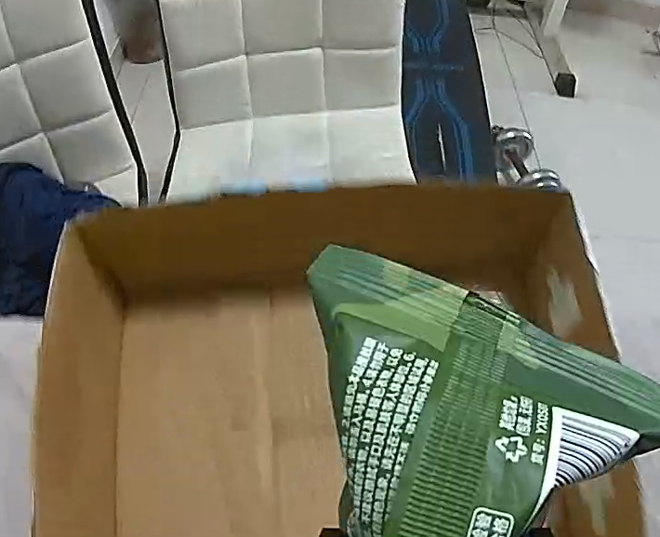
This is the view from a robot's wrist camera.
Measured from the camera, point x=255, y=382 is 16 inches away.
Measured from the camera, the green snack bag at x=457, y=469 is 3 inches away.
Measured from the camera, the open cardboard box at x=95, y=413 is 14 inches away.
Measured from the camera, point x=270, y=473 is 14 inches away.
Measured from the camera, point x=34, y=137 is 33 inches away.
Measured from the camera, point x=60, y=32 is 29 inches away.
